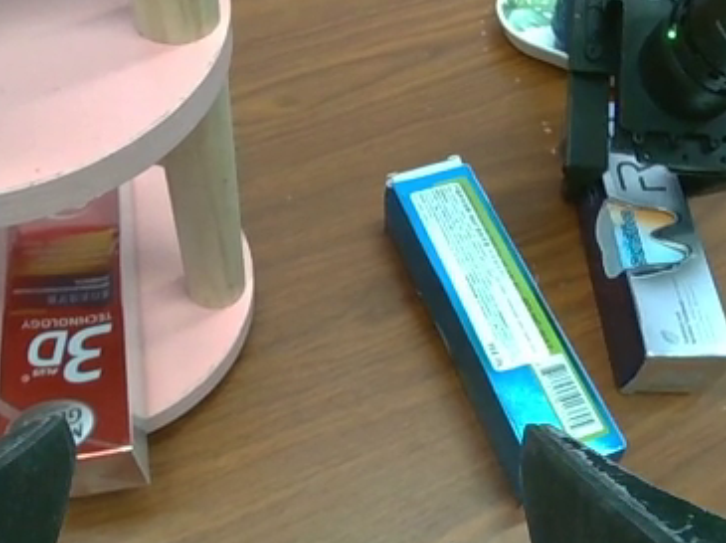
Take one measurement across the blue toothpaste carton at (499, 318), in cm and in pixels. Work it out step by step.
Actual size ~ 5.4 cm
Opposite edges: (447, 345), (541, 298)
Size in the image = sqrt((541 - 447)**2 + (345 - 298)**2) = 105 px
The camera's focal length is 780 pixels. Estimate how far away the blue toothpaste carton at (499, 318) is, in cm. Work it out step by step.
Distance = focal length * actual size / size in the image = 780 * 5.4 / 105 = 40.1 cm
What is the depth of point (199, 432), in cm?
39.2
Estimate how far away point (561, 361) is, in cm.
37.9
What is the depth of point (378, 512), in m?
0.38
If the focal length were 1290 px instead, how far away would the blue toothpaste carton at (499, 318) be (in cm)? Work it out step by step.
Distance = focal length * actual size / size in the image = 1290 * 5.4 / 105 = 66.3 cm
